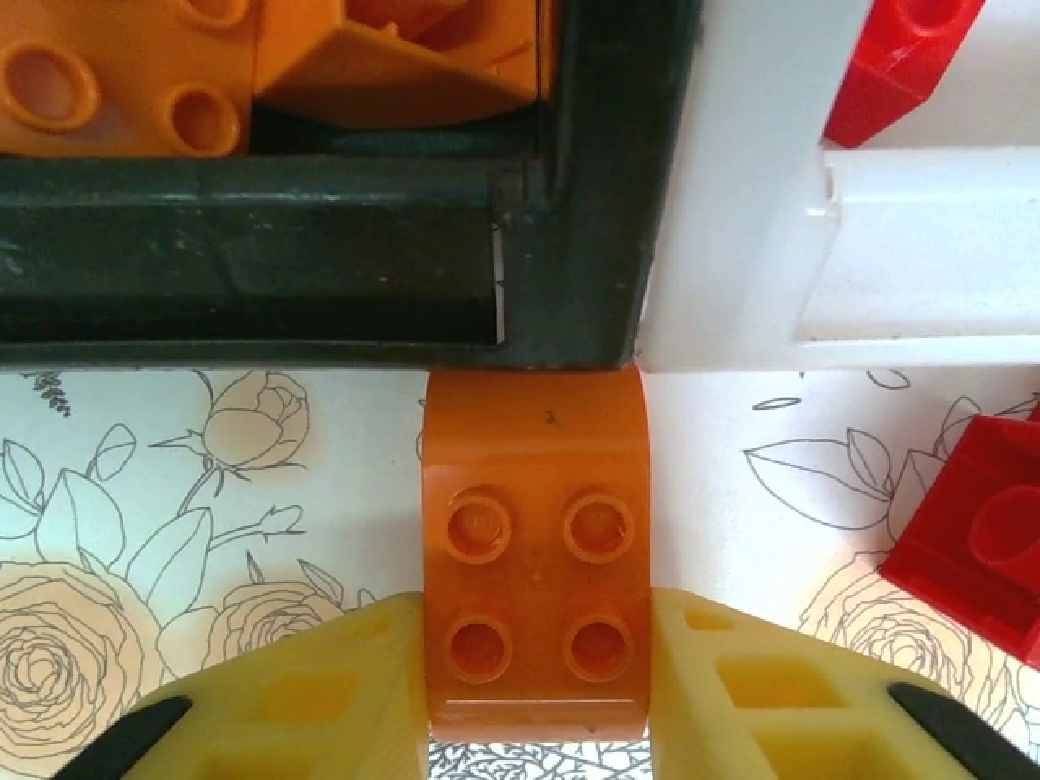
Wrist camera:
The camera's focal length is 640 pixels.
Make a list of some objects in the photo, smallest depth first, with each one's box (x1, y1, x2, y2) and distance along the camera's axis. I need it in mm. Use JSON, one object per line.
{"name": "black plastic bin", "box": [0, 0, 699, 369], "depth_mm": 59}
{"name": "white plastic bin", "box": [640, 0, 1040, 370], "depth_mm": 62}
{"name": "red toy block", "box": [824, 0, 985, 146], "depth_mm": 80}
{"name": "red toy block", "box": [881, 418, 1040, 668], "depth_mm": 94}

